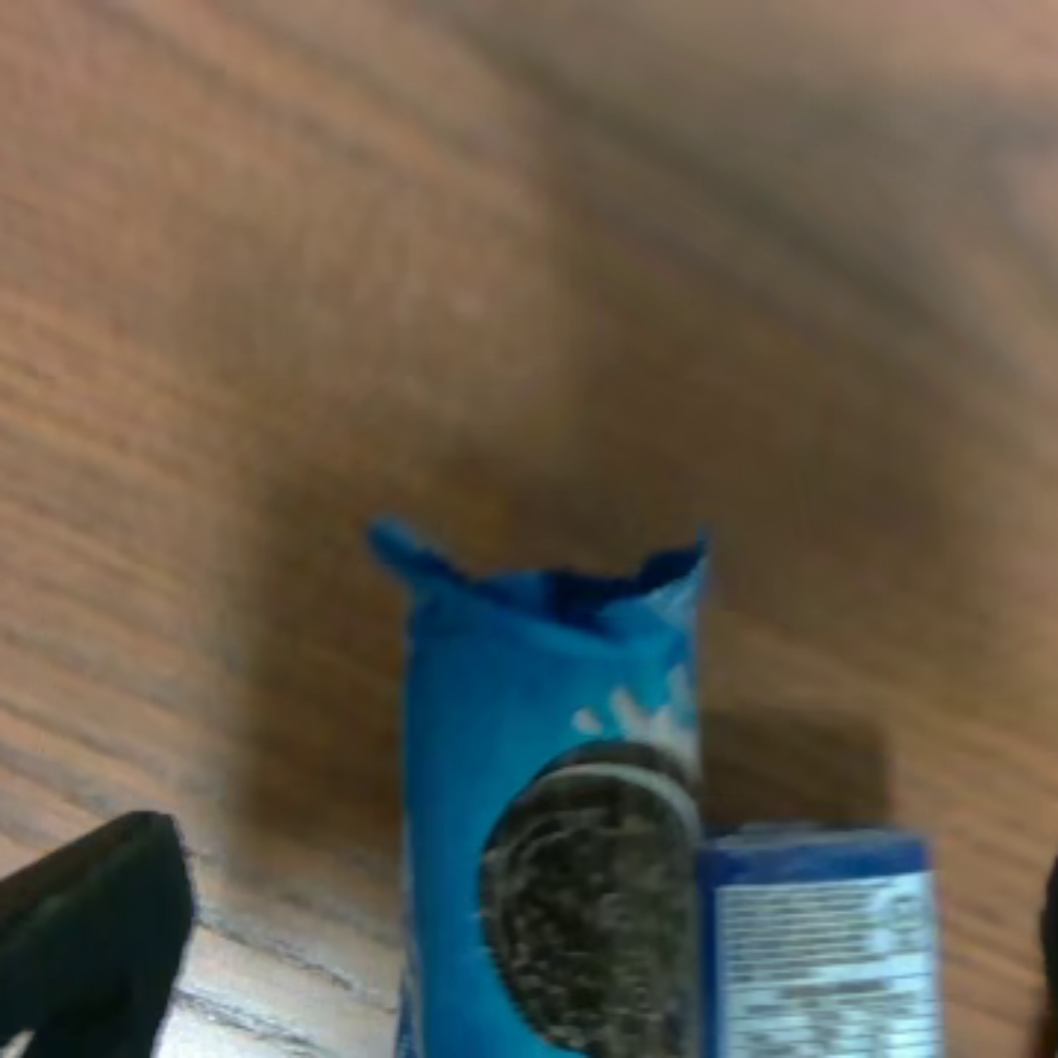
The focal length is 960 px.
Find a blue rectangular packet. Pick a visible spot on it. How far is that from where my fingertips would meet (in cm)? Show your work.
Where the fingertips would meet: at (600, 868), depth ≈ 9.5 cm
Blue rectangular packet: at (553, 724), depth ≈ 12.4 cm
Forward = object depth - fingertip depth = 12.4 - 9.5 = 2.9 cm
Right of the fingertips ≈ -0.6 cm
Down from the fingertips ≈ -0.9 cm
Distance = √(forward² + right² + down²) = √(2.9² + (-0.6)² + (-0.9)²) = 3.1 cm
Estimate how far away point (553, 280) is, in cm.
17.8
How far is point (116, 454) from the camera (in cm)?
15.9
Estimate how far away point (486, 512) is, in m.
0.168
